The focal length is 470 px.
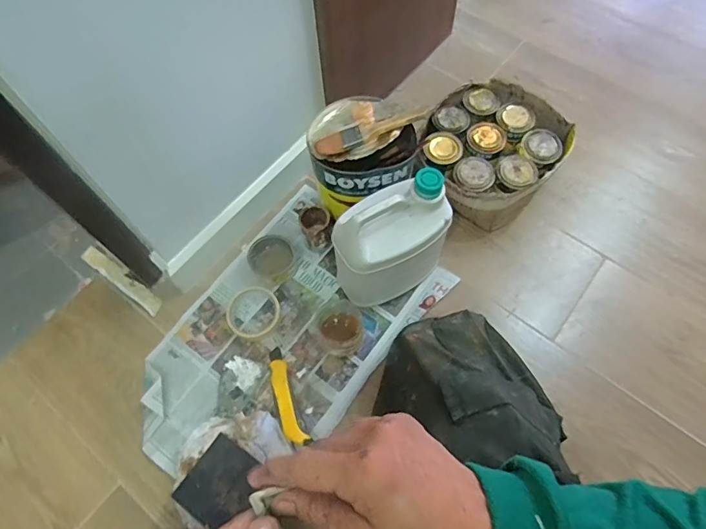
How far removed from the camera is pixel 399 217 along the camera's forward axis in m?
0.661

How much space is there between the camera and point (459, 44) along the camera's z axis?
110.2cm

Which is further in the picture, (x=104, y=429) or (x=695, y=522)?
(x=104, y=429)

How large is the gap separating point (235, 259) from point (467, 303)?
1.396ft

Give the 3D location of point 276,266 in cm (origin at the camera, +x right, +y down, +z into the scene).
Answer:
(-13.4, 0.3, 82.1)

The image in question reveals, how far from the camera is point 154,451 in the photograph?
71.5 cm

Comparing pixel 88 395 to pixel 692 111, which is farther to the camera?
pixel 692 111

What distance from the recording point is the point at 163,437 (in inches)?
28.39

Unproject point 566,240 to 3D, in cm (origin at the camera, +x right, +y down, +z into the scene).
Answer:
(39.4, -4.5, 86.5)

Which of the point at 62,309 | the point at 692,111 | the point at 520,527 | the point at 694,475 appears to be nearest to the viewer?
the point at 520,527

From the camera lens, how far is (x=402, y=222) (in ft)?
2.164

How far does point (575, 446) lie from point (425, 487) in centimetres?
60.2

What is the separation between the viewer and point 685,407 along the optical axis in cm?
73.3

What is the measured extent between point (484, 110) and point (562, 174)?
0.663ft

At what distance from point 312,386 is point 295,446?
0.097 meters

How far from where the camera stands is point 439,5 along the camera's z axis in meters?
0.980

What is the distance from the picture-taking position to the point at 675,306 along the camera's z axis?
0.804 meters

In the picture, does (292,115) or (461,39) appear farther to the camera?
(461,39)

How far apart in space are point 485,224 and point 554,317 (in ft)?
0.671

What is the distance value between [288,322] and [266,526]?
0.550m

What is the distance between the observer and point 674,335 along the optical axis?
782 millimetres

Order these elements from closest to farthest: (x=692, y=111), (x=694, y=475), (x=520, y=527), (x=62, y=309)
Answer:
(x=520, y=527), (x=694, y=475), (x=62, y=309), (x=692, y=111)

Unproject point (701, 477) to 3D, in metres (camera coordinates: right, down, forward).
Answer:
(0.514, 0.314, 0.693)
